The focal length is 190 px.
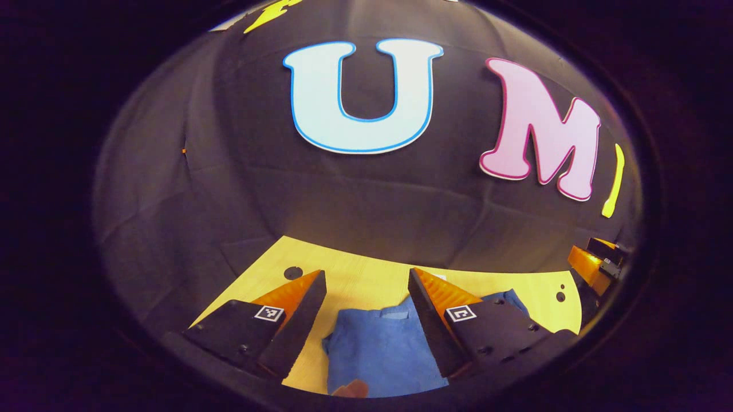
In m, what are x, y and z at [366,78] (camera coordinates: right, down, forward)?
(-0.002, -0.276, 0.250)

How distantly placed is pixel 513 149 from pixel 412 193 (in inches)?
9.27

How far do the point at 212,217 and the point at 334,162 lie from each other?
608 millimetres

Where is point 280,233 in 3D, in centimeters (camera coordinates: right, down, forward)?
(-31.3, 8.8, 60.9)

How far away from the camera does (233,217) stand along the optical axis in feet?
1.904

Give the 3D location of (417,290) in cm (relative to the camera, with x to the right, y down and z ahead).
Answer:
(3.7, 6.6, 11.9)

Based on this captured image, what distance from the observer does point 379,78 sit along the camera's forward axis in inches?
9.62

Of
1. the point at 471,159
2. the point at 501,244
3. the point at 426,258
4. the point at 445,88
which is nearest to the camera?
the point at 445,88

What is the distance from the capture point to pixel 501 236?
35.9 cm

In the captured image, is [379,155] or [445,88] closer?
[445,88]

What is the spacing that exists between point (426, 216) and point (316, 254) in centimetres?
35.6

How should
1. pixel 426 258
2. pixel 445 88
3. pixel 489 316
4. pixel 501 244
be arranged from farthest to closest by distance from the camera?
pixel 426 258 > pixel 501 244 > pixel 445 88 > pixel 489 316

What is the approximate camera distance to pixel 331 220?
1.598ft

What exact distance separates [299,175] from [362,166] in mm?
173

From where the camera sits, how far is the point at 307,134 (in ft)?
1.152

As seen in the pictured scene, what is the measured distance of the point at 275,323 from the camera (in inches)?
2.50

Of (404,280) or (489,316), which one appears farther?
(404,280)

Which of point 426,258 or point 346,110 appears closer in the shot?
point 346,110

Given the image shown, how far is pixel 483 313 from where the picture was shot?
0.065 metres

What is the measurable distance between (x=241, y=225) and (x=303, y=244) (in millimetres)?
294

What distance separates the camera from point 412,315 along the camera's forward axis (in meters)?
0.352

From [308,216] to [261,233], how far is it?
307 mm

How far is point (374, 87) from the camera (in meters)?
0.259
